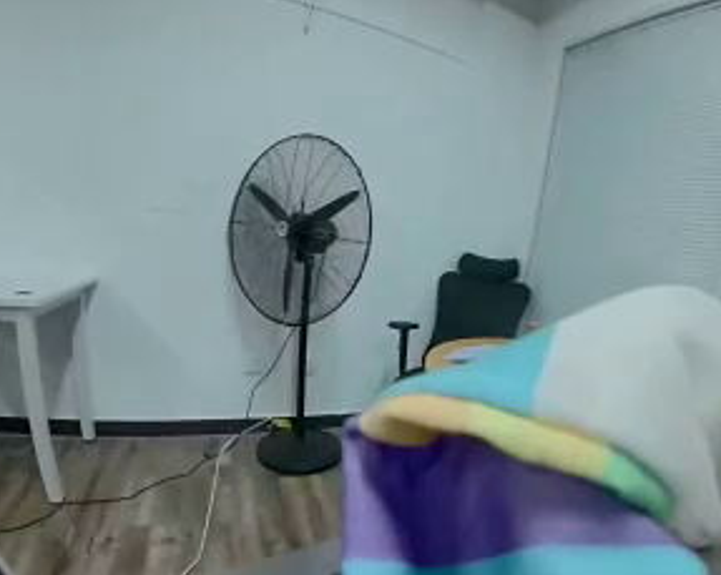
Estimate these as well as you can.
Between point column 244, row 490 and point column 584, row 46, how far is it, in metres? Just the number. 2.742
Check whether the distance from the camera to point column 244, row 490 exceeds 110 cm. Yes.
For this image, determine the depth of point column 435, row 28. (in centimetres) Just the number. 188.9
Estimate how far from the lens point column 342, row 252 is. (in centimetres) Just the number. 177.5
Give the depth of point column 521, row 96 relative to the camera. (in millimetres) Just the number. 2050
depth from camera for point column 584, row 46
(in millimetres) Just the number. 1679
